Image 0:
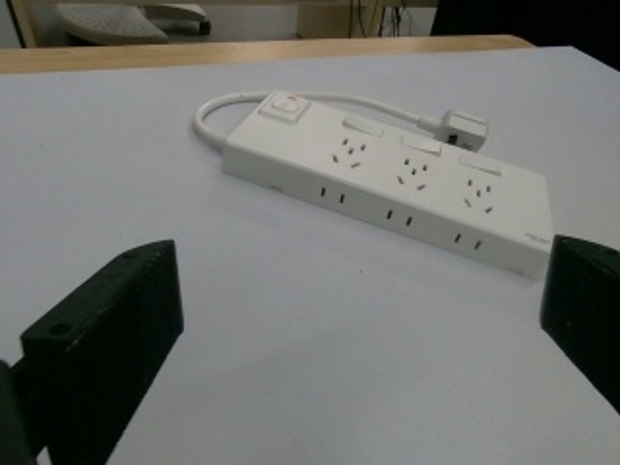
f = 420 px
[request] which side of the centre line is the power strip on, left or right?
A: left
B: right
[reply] B
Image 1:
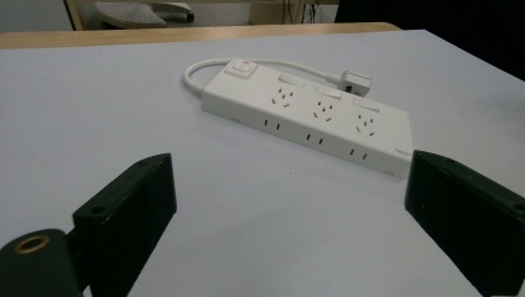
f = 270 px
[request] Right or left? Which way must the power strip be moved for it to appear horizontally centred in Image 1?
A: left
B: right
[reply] A
